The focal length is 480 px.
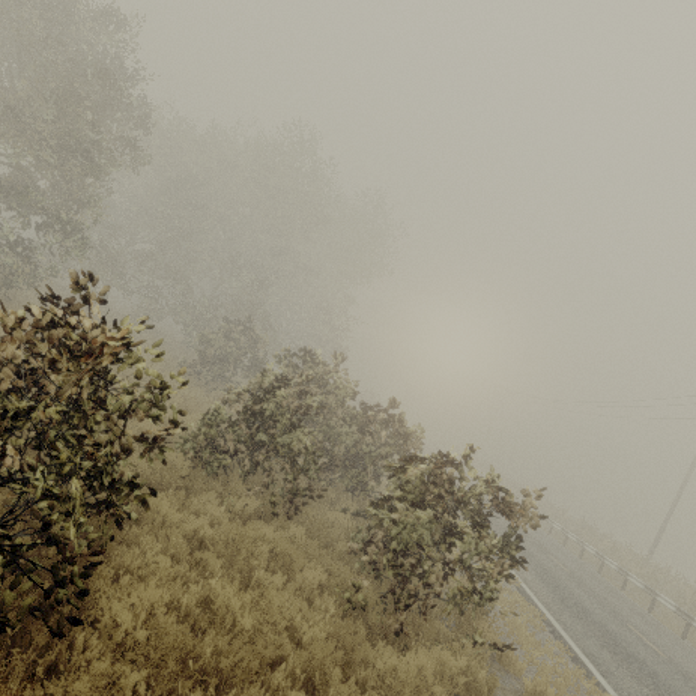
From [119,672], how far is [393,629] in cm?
424

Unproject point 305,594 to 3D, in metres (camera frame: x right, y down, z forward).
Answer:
(-0.66, 3.55, 7.37)

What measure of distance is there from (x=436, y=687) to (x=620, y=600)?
1661cm

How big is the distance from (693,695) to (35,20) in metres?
24.1

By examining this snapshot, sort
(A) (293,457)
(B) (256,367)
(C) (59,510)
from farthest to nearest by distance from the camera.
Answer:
(B) (256,367), (A) (293,457), (C) (59,510)

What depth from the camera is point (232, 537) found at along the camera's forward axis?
7.28 m

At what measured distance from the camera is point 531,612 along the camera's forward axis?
12.5m

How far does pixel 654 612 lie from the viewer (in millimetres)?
21976

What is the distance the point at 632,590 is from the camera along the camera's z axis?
25537 millimetres

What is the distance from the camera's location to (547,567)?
18564 mm

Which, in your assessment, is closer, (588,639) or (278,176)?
(588,639)

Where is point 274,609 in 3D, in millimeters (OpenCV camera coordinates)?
(-904, 3032, 5919)

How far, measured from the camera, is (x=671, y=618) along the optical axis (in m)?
22.6

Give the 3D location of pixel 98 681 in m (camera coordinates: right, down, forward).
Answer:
(-1.95, 2.55, 3.84)

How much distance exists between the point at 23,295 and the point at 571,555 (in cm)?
2873

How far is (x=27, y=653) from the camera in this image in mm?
3939

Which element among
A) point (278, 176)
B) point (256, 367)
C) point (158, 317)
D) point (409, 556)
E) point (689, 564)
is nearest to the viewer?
point (409, 556)

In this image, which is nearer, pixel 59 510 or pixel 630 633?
pixel 59 510

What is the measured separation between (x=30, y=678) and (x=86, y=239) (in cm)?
1570

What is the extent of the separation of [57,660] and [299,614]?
3.07 m

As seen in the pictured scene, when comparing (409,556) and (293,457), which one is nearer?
(409,556)

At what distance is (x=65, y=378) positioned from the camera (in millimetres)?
3620
